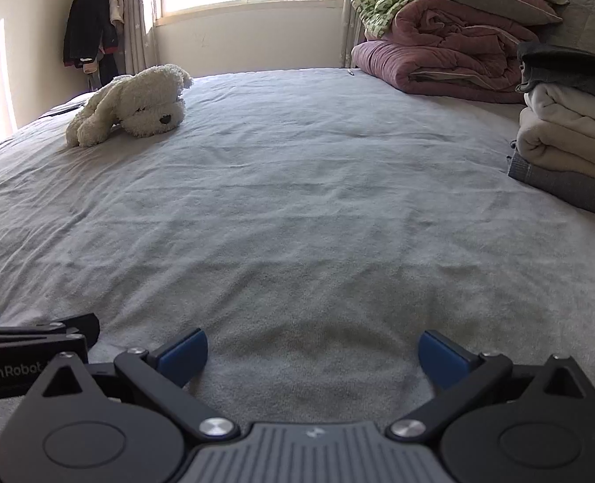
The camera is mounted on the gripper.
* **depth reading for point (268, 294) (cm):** 17
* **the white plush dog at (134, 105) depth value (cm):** 46
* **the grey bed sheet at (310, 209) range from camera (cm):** 25
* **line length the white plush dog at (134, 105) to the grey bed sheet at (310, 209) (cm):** 41
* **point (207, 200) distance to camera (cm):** 27
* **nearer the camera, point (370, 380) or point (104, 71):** point (370, 380)
